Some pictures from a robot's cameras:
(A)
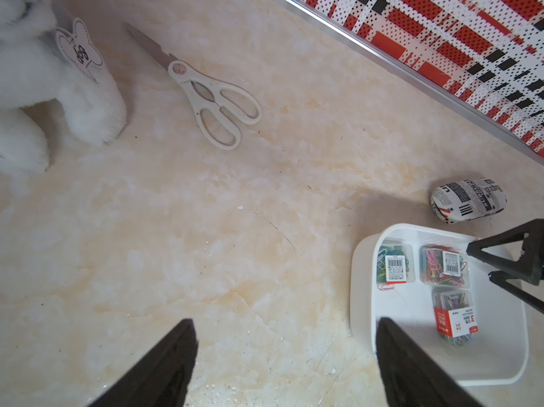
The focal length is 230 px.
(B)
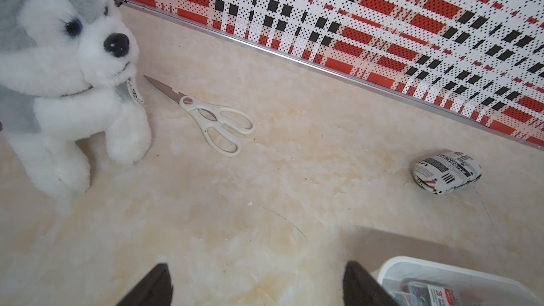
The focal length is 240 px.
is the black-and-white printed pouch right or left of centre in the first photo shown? right
